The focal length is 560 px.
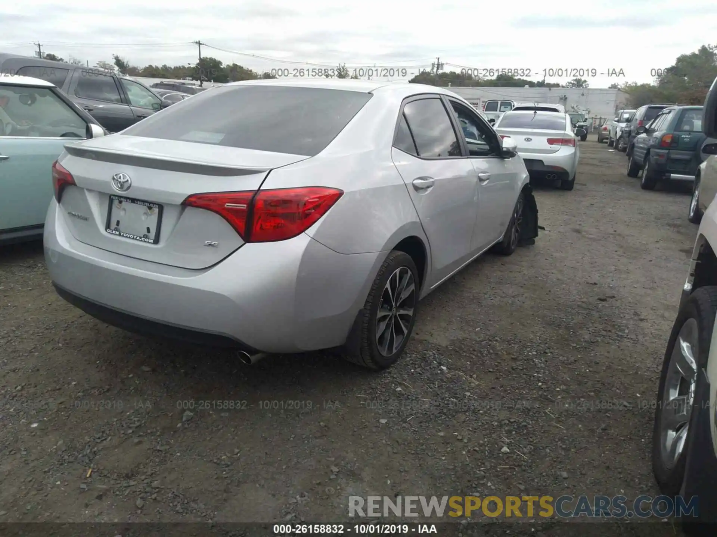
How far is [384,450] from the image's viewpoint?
2617mm

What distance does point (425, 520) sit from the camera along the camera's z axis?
2232mm

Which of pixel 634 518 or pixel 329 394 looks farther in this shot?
pixel 329 394

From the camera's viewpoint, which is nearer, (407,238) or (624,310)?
(407,238)

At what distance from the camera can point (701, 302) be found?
223 cm

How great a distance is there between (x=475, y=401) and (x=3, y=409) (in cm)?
240

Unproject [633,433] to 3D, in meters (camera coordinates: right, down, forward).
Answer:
(1.37, 0.82, 2.80)

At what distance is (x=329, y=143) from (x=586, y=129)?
27.3m

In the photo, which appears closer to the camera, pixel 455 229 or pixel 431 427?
pixel 431 427

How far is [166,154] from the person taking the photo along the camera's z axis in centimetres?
266

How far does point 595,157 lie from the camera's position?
18672 mm

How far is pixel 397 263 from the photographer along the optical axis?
309 cm

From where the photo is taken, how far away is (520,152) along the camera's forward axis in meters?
10.2

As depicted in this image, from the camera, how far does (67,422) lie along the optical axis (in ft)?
8.89

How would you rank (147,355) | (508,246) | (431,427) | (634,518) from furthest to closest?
(508,246) > (147,355) > (431,427) > (634,518)

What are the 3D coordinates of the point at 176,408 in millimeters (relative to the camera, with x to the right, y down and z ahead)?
(-926, 714, 2867)

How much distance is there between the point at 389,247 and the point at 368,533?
4.60ft

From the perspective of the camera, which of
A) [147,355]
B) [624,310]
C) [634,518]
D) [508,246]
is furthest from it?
[508,246]

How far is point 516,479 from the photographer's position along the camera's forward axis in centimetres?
246

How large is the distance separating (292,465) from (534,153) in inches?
352

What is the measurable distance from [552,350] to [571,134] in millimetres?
7724

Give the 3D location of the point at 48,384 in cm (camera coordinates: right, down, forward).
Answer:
(-166, 62, 302)

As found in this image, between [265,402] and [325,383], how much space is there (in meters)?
0.36
